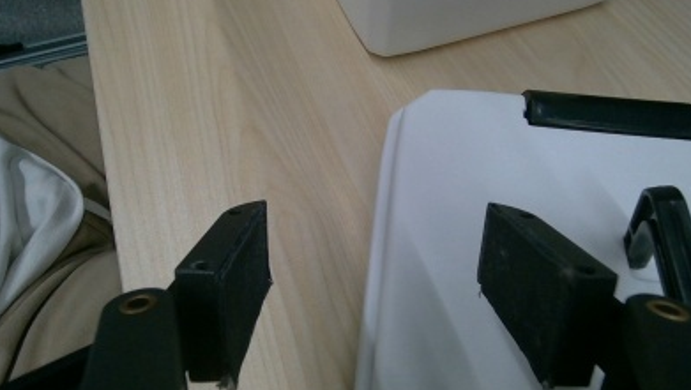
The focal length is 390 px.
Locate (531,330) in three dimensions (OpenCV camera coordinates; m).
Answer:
(0.037, 0.027, 0.077)

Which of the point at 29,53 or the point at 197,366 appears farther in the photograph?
the point at 29,53

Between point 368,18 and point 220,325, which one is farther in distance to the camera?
point 368,18

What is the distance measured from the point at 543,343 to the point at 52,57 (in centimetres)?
137.4

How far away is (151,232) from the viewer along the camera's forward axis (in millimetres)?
171

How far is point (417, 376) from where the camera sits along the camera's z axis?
121 mm

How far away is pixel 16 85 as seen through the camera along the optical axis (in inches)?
11.79

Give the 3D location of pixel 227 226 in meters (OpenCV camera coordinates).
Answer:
(-0.026, 0.007, 0.084)

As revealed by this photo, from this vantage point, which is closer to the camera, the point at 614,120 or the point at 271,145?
the point at 614,120

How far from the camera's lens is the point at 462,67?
212mm

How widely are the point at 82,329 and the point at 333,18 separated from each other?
24.4 centimetres

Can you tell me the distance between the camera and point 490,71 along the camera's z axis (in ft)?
0.690

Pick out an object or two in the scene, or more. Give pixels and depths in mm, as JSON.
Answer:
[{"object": "black handle", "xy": [665, 221], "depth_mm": 89}, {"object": "black latch", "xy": [612, 113], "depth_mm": 159}]

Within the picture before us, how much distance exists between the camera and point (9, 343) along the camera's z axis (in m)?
0.218

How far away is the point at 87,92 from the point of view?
302 millimetres

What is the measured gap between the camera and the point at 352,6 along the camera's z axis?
20.9 cm

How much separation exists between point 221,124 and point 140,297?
0.475 feet
